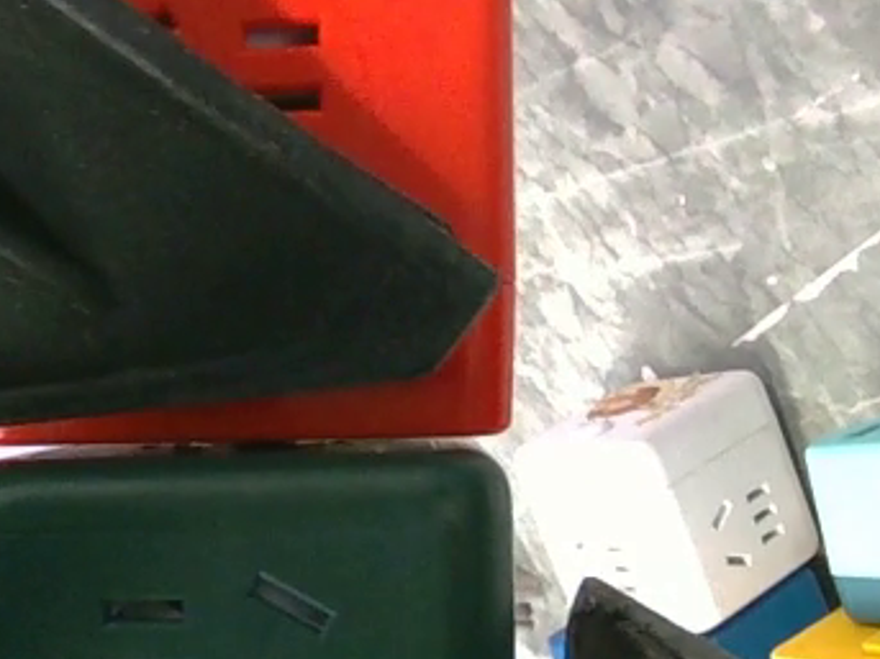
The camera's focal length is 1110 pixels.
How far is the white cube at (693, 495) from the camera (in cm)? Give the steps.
Real size ≈ 7.3 cm
Edge pixels: (554, 565), (788, 448)
Apparent size = √((788 − 554)² + (565 − 448)²) = 262 px
Distance = focal length × real size ÷ apparent size = 1110 × 7.3 ÷ 262 = 30.9 cm
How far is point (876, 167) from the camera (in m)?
0.265
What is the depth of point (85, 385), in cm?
10.9
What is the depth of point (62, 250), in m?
0.106
